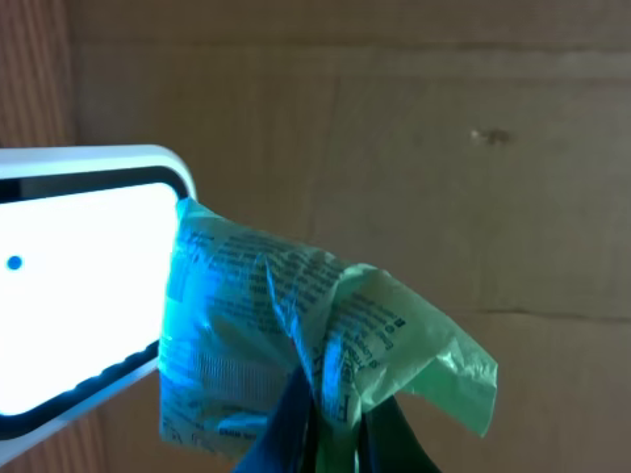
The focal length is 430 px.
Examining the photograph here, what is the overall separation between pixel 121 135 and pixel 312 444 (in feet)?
0.740

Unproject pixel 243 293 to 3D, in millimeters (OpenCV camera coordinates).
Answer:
(-16, 13, 98)

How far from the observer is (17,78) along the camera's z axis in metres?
0.201

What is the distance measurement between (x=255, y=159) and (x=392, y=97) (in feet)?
0.268

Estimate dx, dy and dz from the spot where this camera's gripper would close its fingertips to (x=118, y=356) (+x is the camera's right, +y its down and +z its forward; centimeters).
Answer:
(-7.2, 0.7, 5.6)

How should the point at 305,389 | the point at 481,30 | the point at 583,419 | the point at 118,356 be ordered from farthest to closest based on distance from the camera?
the point at 583,419
the point at 481,30
the point at 118,356
the point at 305,389

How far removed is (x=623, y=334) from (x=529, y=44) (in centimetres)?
16.8

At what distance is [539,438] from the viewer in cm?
24.8

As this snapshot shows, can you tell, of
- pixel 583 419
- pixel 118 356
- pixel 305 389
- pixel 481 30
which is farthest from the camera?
pixel 583 419

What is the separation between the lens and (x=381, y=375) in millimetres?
77

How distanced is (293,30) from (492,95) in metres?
0.110

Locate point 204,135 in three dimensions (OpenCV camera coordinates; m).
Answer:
(-0.062, -0.056, 0.242)

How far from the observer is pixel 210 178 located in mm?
246

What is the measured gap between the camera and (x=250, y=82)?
23.3cm

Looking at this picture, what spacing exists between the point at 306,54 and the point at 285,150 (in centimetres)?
5.2

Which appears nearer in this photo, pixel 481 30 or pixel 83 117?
pixel 481 30

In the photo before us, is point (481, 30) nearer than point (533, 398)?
Yes

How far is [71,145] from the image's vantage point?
9.29 inches

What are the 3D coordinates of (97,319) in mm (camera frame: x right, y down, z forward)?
(-70, 27, 142)

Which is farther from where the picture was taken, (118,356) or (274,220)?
(274,220)

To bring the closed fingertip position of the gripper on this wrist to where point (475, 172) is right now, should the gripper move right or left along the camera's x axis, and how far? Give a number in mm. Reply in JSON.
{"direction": "right", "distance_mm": 82}

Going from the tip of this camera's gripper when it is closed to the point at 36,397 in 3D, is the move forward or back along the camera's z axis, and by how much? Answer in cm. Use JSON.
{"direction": "forward", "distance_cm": 3.2}

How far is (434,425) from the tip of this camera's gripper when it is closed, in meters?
0.192

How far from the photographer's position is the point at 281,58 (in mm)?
228

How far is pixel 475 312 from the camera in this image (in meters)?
0.239

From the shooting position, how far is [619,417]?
238 mm

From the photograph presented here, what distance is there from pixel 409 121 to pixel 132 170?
143mm
